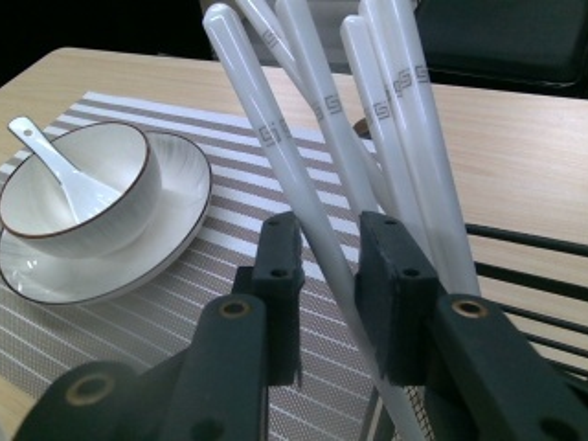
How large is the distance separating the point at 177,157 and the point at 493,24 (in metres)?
0.819

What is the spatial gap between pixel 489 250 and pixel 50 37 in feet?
5.630

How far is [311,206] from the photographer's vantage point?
0.103 m

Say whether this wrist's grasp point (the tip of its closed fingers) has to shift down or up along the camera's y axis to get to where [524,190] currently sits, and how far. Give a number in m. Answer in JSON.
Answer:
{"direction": "up", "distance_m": 0.029}

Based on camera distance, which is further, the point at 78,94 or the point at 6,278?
the point at 78,94

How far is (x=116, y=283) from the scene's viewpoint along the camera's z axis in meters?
0.298

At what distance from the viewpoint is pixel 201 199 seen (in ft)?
1.095

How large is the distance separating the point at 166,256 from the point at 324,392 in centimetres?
15.8

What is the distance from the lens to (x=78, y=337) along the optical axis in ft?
0.953

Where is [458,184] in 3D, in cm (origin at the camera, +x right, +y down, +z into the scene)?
(13.2, -2.9, 31.8)

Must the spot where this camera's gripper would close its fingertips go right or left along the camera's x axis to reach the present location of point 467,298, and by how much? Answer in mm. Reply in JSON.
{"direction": "right", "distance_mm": 22}

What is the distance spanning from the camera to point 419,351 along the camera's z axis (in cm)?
7.8

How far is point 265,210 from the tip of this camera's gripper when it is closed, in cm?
22.8

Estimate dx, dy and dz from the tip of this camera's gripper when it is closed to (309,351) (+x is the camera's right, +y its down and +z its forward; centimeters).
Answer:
(0.1, 7.8, 14.2)

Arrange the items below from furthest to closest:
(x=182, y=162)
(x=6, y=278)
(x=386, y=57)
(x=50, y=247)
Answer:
(x=182, y=162), (x=6, y=278), (x=50, y=247), (x=386, y=57)

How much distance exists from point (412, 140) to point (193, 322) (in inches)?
9.09

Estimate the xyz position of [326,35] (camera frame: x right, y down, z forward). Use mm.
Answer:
(148, -846, 1820)

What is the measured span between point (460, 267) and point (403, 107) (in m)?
0.040

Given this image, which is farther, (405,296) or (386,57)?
(386,57)

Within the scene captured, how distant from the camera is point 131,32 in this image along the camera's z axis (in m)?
1.569

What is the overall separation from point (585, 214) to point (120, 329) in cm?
34.4

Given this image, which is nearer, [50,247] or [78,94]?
[50,247]

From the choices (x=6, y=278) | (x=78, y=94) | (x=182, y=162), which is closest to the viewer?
(x=6, y=278)

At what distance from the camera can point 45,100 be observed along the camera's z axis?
1.724 ft

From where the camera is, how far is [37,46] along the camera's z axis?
1.426m

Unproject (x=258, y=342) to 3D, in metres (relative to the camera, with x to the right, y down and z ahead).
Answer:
(-0.005, 0.019, 0.061)

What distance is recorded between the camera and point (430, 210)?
3.73 inches
